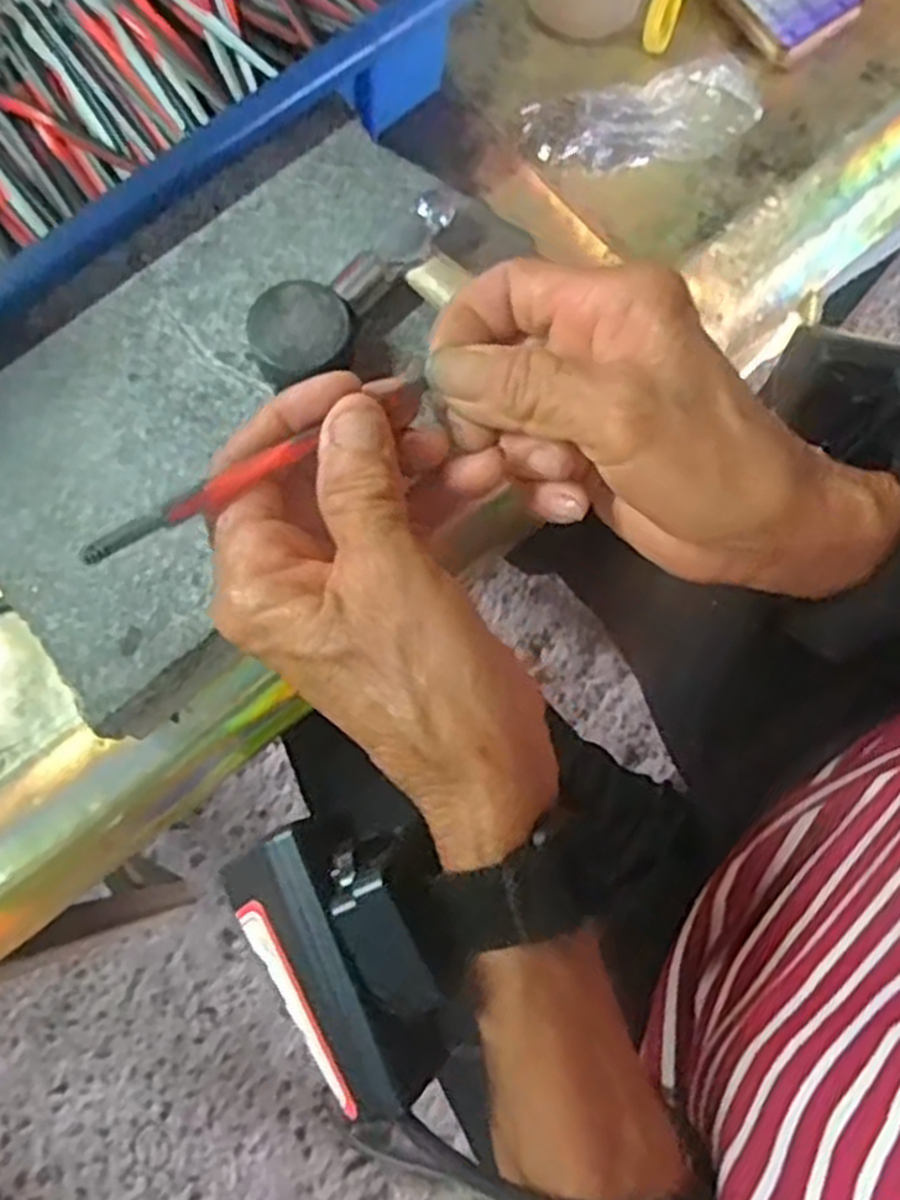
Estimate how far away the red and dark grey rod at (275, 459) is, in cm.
23.4
